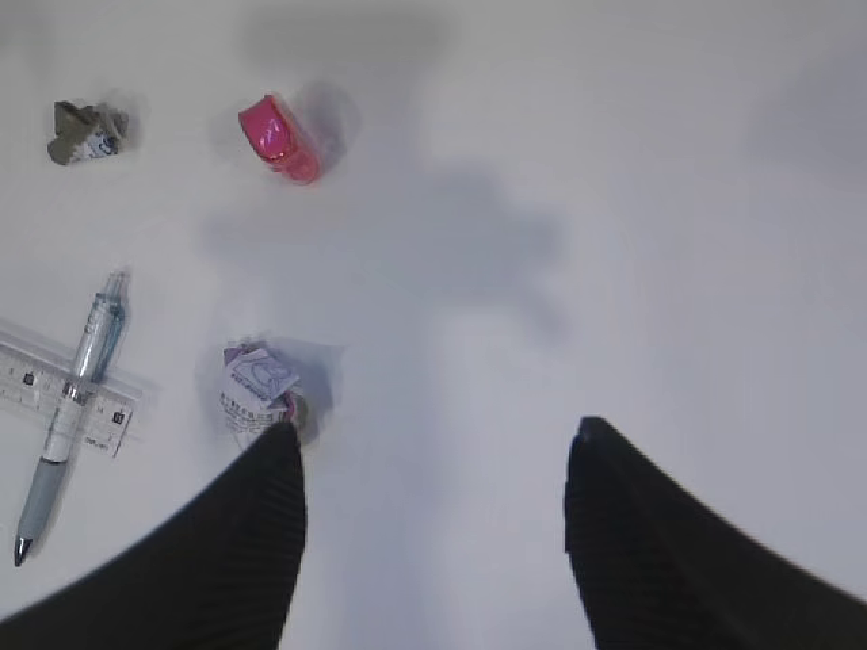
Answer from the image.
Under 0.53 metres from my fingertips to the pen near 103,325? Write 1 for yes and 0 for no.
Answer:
1
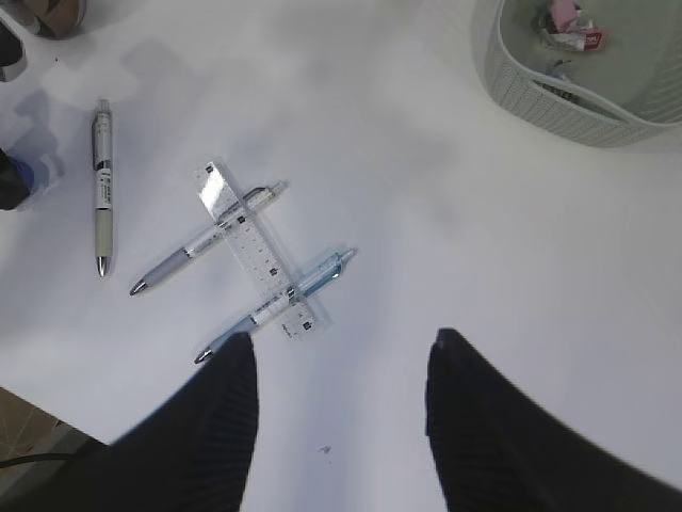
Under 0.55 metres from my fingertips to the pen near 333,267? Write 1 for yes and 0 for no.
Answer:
1
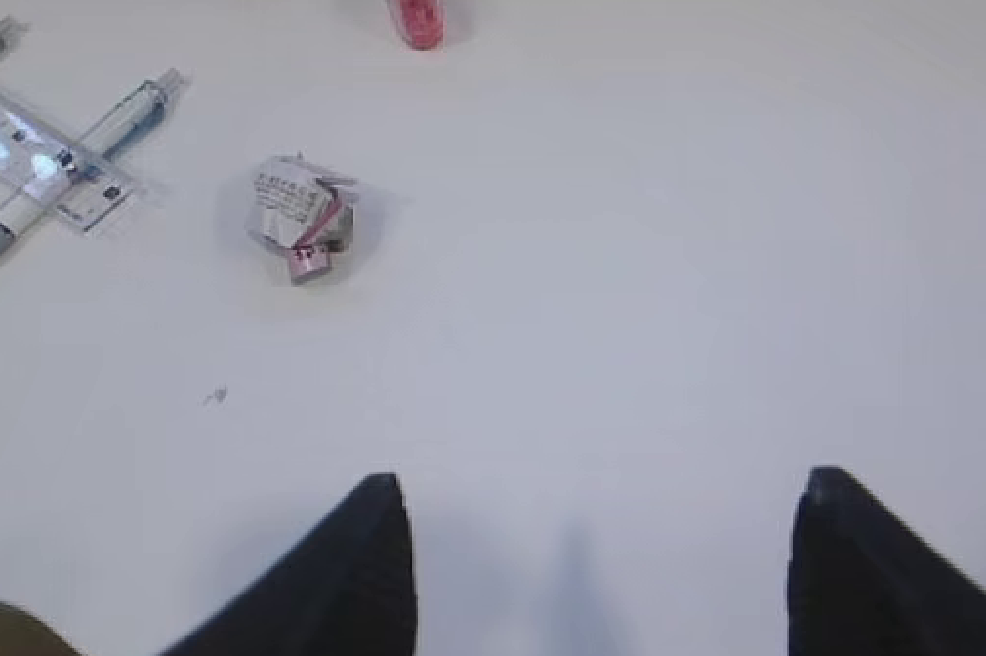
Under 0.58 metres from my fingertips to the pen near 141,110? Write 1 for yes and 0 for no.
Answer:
1
